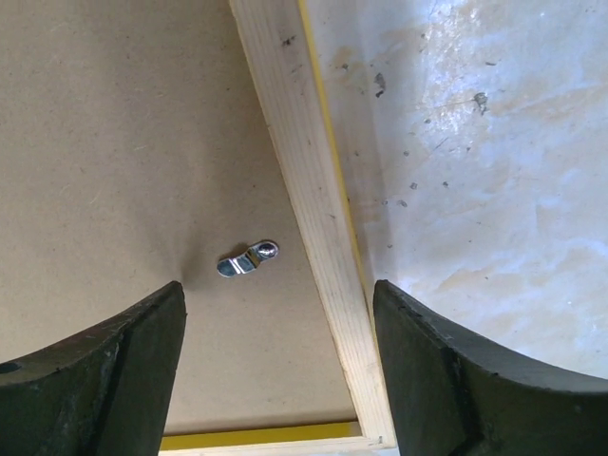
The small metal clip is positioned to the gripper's left.
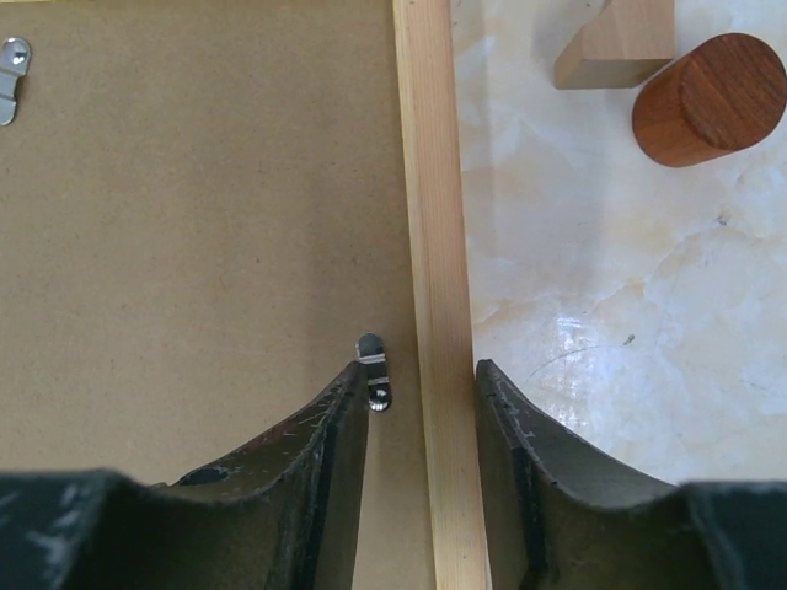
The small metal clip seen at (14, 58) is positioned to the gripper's left.
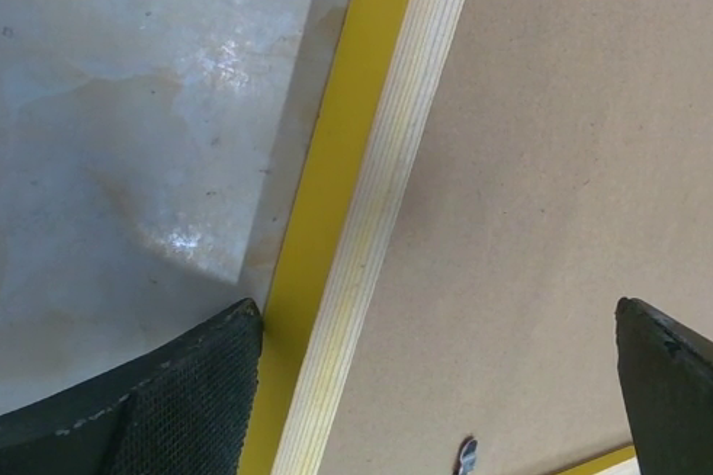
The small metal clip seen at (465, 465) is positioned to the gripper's right.
